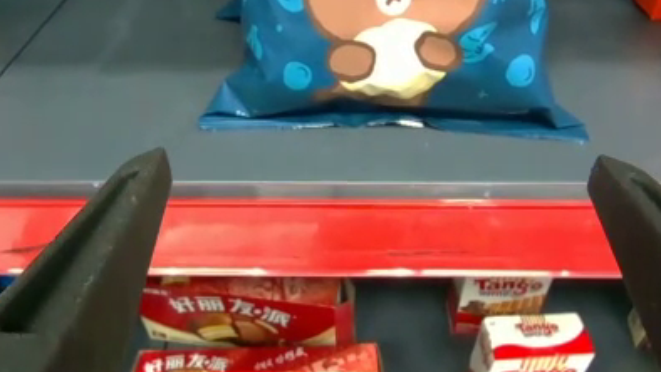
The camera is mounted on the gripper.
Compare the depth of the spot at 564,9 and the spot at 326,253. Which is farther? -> The spot at 564,9.
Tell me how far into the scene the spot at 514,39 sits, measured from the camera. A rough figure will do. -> About 0.27 m.
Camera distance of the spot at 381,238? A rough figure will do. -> About 0.28 m.
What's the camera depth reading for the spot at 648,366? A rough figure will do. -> About 0.63 m.
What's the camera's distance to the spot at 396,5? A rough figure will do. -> About 0.26 m.
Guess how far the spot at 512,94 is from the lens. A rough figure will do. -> About 0.29 m.
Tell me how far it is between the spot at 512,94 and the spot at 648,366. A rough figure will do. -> About 0.51 m.
